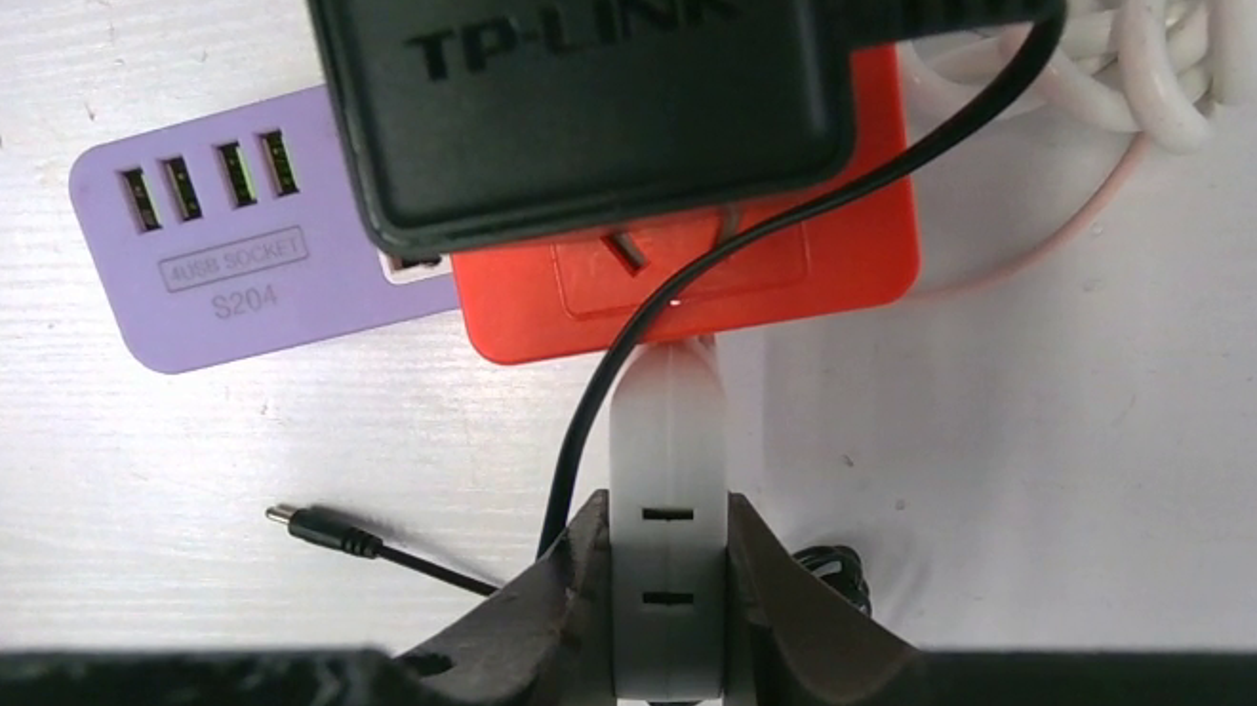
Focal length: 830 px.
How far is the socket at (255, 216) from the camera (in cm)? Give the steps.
Physical span ≈ 4.8 cm
Edges: (228, 112), (291, 347)
Span in the image = √((291 − 228)² + (347 − 112)²) = 243 px
Distance = focal length × physical span / span in the image = 830 × 4.8 / 243 = 16.4 cm
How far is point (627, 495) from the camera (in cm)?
12.1
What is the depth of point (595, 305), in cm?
10.8
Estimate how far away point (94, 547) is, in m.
0.236
